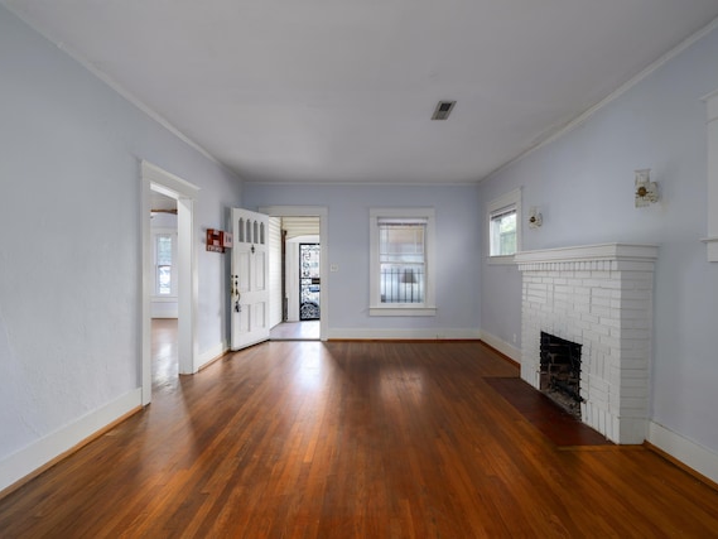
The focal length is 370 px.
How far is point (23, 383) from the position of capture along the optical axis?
7.36 ft

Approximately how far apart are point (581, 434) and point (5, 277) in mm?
3968

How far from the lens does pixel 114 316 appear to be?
10.0 feet

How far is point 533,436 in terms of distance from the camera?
2.75m

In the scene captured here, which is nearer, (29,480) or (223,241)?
(29,480)

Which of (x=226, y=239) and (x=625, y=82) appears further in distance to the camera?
(x=226, y=239)

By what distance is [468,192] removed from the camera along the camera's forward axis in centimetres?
629

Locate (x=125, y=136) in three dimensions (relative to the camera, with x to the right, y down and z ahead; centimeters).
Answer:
(-198, -113, 317)

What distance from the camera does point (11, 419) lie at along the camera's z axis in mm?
2167

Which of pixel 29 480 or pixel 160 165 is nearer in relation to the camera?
pixel 29 480

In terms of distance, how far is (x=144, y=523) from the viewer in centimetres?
188

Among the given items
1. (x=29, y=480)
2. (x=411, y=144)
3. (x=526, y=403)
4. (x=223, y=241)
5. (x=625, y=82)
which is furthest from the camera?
(x=223, y=241)

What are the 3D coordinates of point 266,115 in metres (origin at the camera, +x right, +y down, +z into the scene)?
(-0.87, -1.47, 3.51)

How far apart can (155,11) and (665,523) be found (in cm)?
389

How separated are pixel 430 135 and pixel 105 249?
326 cm

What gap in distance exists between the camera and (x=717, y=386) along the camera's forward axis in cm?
211

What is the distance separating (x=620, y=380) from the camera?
261cm

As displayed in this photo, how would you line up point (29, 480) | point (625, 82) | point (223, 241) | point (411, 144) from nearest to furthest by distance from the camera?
1. point (29, 480)
2. point (625, 82)
3. point (411, 144)
4. point (223, 241)

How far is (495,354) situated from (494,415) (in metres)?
2.38

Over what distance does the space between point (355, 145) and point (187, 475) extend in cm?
359

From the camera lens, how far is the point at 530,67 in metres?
2.64

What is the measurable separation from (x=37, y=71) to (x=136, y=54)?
0.58m

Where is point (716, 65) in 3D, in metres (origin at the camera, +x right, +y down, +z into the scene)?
(2.15, -1.23, 2.13)
